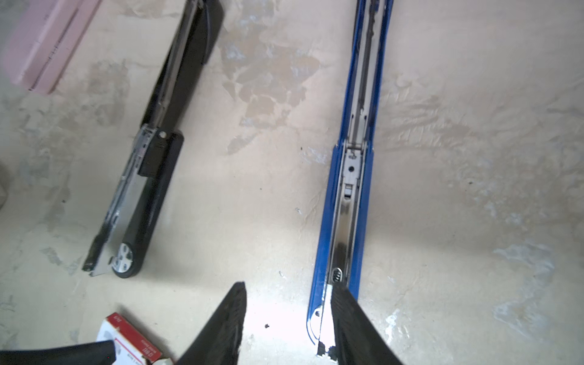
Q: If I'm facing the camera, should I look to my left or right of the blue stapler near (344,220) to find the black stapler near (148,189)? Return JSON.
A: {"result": "right"}
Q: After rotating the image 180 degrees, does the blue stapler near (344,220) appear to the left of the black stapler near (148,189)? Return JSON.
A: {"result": "yes"}
